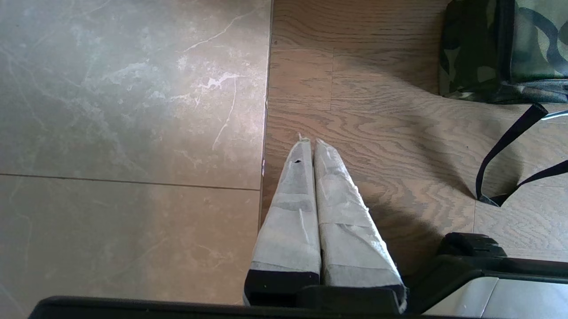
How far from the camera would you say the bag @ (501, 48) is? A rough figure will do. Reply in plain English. The distance between the camera and the bag @ (501, 48) comes out to 42 cm.
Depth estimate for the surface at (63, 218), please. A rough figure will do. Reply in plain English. From where the picture was taken, the surface at (63, 218) is about 60 cm away.
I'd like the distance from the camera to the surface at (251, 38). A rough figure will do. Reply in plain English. From the lens, the surface at (251, 38) is about 59 cm away.
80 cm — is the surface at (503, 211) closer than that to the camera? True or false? true
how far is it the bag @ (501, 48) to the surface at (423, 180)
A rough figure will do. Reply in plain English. The bag @ (501, 48) and the surface at (423, 180) sit about 27 cm from each other.
